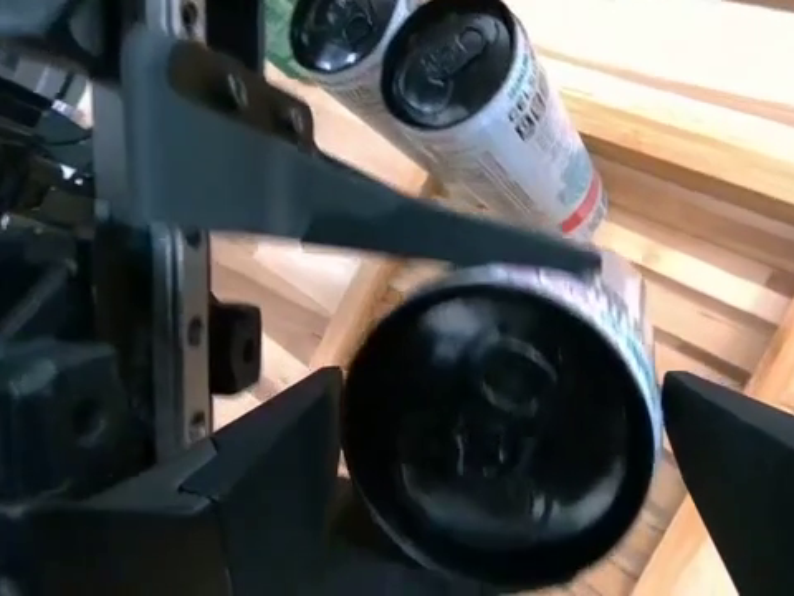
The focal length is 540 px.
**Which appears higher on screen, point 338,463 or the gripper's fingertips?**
the gripper's fingertips

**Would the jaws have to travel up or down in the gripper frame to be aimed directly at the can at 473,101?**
up

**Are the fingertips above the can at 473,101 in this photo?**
no

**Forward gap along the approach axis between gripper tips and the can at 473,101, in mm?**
~93 mm

